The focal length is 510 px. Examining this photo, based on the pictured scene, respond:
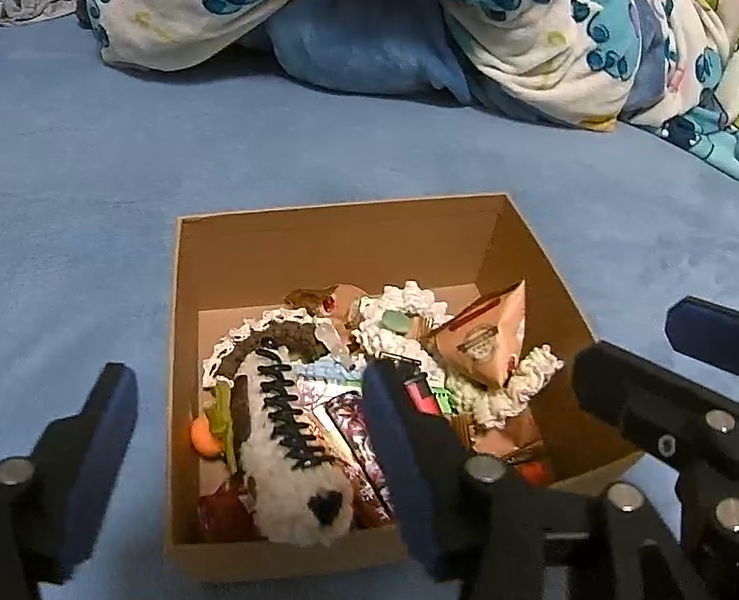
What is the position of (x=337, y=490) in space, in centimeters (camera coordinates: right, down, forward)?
(-0.8, 6.1, 15.5)

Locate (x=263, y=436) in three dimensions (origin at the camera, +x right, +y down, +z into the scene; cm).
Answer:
(-3.9, 5.4, 19.0)

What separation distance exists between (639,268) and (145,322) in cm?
39.0

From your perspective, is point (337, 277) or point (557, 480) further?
point (337, 277)

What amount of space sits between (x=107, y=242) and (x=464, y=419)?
28.0 cm

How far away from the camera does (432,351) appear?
0.26 m

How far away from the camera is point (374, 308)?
283 mm

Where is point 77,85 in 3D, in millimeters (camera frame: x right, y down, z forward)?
(-351, -263, 504)

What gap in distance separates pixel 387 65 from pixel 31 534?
1.706ft

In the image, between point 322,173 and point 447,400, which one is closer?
point 447,400

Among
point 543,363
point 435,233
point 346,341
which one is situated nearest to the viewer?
point 543,363

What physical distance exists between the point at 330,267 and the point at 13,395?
0.690 ft

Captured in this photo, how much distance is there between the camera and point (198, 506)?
0.17 meters

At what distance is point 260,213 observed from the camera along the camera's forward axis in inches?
10.50

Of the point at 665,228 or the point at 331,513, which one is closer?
the point at 331,513

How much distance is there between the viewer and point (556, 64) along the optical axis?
1.577 ft

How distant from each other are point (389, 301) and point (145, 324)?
0.15 metres

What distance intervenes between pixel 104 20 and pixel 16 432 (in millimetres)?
479

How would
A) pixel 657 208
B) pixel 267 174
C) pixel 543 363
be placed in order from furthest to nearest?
1. pixel 657 208
2. pixel 267 174
3. pixel 543 363

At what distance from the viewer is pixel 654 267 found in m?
0.40

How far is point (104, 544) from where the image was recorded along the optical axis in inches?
7.99

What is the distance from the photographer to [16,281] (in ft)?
0.98

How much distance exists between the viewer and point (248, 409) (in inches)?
8.28
